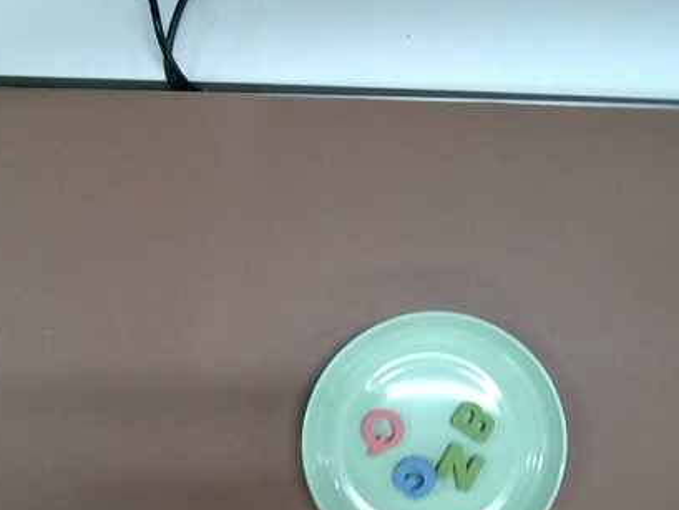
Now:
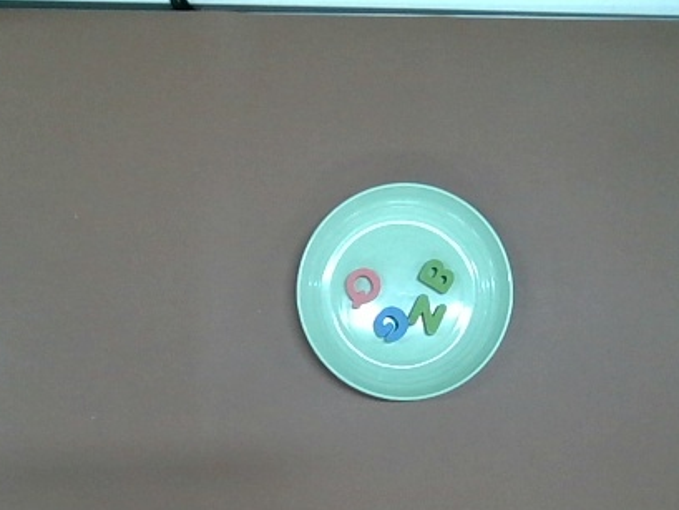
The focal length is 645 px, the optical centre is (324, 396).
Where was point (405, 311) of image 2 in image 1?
[434, 462]
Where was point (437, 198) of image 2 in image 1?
[478, 331]
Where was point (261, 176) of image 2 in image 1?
[266, 293]
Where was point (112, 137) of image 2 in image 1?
[92, 241]
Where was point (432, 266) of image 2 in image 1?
[468, 410]
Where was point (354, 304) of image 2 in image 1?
[371, 451]
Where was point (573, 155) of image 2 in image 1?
[648, 275]
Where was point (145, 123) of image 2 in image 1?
[131, 226]
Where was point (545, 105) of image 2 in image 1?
[615, 213]
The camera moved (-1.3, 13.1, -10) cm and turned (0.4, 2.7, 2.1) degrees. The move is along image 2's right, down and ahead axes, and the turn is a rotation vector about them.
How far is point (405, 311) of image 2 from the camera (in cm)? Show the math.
In image 1: (434, 462)
Lens distortion: small
With the camera's turn undone = (434, 462) rotated by (-0.4, -2.7, -2.1) degrees = (405, 463)
Parallax in y = 463 − 311 = 152 px
Pixels from centre = 463 − 396 = 67 px
Depth = (focal length × move down − pixels from centre × move ahead) ÷ parallax = (645 × 13.1 − 67 × (-10)) ÷ 152 = (8449.5 − (-670)) ÷ 152 = 9119.5 ÷ 152 = 60.0 cm
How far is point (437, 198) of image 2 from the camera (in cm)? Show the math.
In image 1: (478, 331)
Lens distortion: small
With the camera's turn undone = (478, 331) rotated by (-0.4, -2.7, -2.1) degrees = (444, 331)
Parallax in y = 331 − 198 = 133 px
Pixels from centre = 331 − 396 = -65 px
Depth = (focal length × move down − pixels from centre × move ahead) ÷ parallax = (645 × 13.1 − (-65) × (-10)) ÷ 133 = (8449.5 − 650) ÷ 133 = 7799.5 ÷ 133 = 58.6 cm
